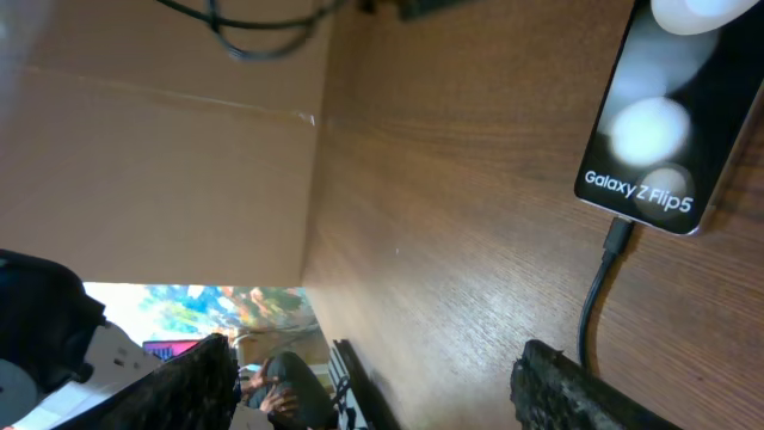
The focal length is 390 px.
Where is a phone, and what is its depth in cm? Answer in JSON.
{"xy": [677, 105], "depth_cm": 18.4}
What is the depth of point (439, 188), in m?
0.385
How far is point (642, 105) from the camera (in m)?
0.198
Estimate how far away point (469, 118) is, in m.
0.348
